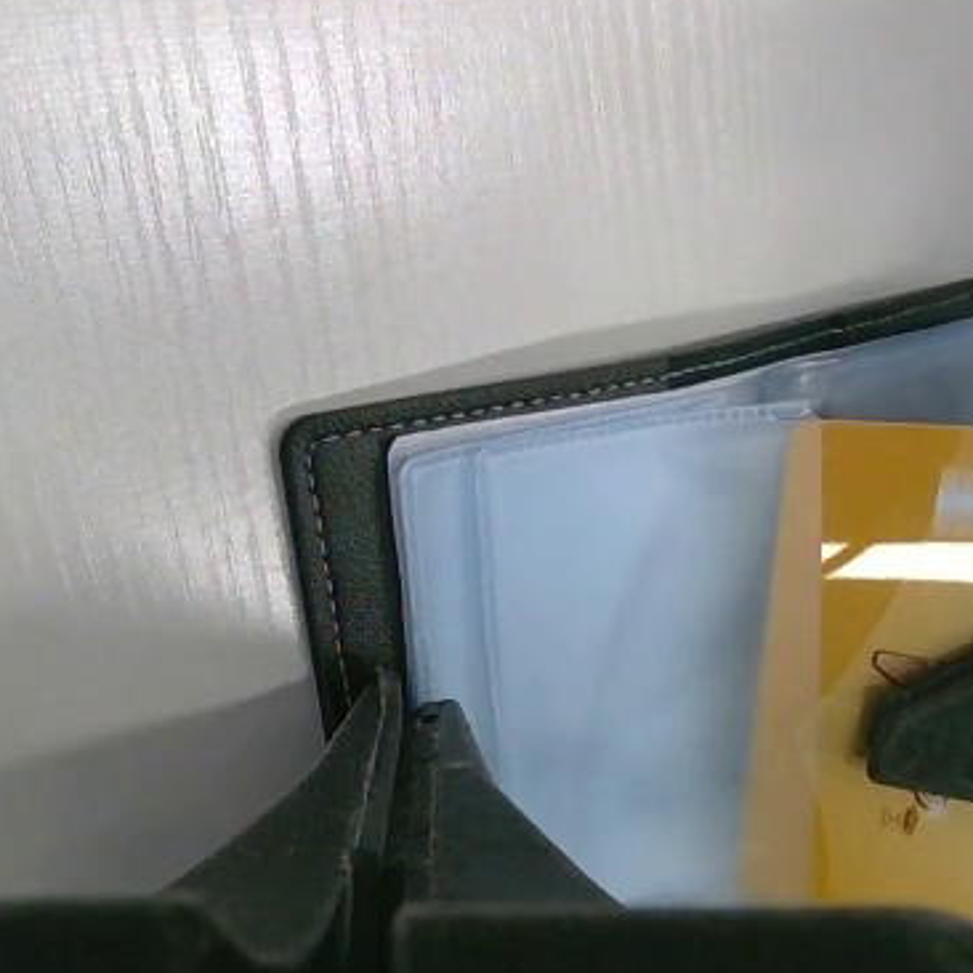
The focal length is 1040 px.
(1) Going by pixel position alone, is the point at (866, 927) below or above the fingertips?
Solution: below
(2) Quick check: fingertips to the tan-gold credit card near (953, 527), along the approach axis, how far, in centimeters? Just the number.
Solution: 2.5
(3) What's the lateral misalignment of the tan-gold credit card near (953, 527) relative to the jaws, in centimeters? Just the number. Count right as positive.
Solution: 7.9
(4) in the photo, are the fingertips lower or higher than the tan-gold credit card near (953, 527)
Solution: lower
